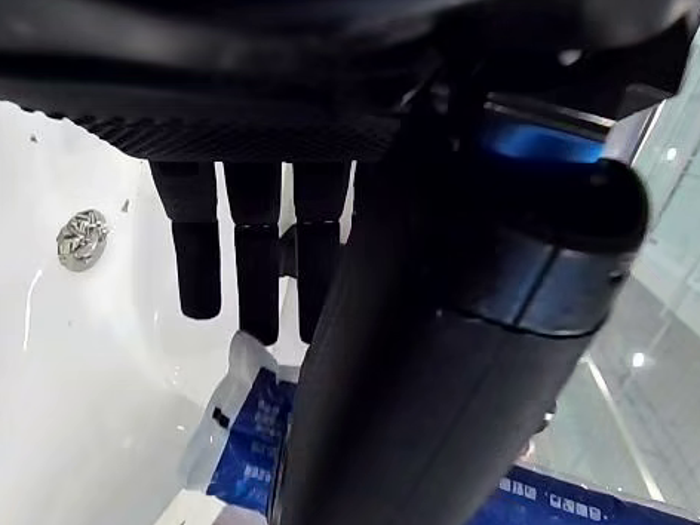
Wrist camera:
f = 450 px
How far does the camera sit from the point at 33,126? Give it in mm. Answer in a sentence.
It's roughly 304 mm from the lens.
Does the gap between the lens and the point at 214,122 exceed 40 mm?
yes
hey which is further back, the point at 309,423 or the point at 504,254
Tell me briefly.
The point at 309,423.
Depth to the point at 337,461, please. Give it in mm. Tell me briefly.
Roughly 63 mm from the viewpoint.
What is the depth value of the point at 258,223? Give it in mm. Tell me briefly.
About 142 mm from the camera.
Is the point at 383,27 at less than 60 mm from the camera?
yes
